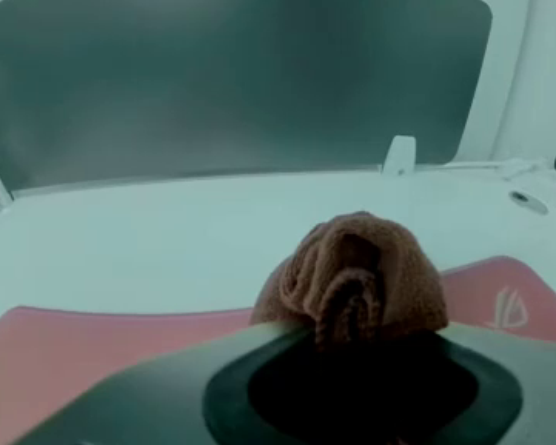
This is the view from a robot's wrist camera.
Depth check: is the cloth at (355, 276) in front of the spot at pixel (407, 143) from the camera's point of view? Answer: Yes.
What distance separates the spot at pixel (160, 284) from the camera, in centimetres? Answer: 17.1 centimetres.
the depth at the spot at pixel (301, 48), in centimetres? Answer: 19.4 centimetres.
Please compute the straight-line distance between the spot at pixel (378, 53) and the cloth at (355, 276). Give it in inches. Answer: 9.4 inches.
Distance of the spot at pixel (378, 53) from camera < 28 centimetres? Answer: Yes.
